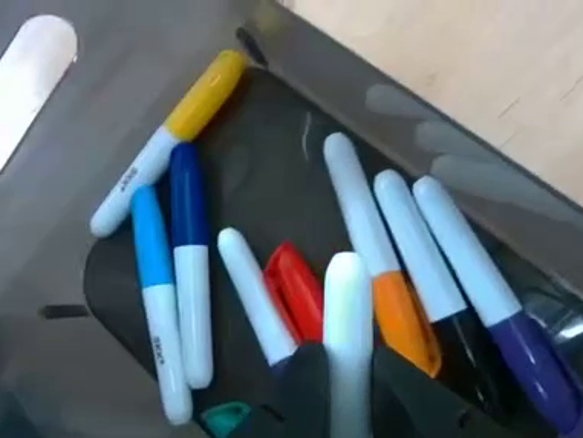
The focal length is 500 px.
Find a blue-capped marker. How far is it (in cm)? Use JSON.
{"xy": [188, 216], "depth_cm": 18.6}
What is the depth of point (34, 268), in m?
0.216
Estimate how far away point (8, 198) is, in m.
0.223
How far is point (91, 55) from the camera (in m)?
0.214
